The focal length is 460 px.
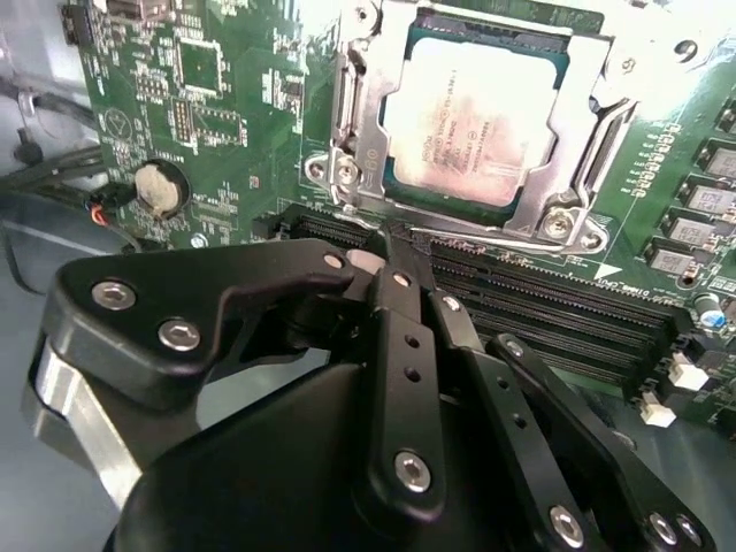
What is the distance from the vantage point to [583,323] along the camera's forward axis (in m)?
0.160

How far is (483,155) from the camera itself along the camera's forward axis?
0.133 metres

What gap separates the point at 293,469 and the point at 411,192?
0.105 meters

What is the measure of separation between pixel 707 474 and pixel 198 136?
21.7cm

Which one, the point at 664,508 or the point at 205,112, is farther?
the point at 205,112

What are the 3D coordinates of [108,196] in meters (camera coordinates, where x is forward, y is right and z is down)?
(0.184, -0.105, -0.032)

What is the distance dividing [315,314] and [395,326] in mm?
22

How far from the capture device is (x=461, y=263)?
161 mm

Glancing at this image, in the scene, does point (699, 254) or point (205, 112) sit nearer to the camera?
point (699, 254)

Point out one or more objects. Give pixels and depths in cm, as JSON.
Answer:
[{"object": "cpu cover", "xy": [581, 156], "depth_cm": 12.7}]

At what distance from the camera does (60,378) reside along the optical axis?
0.225 ft

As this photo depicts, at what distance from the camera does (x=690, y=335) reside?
138mm

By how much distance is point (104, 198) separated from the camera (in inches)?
7.16

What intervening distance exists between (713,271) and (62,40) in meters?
0.250

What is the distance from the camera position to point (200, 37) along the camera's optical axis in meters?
0.148

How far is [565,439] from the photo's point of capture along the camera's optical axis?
0.098m

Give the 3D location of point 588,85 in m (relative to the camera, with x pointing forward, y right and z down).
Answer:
(0.117, 0.057, -0.049)

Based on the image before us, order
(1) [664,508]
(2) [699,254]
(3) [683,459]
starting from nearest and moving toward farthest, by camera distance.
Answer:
(1) [664,508] < (2) [699,254] < (3) [683,459]
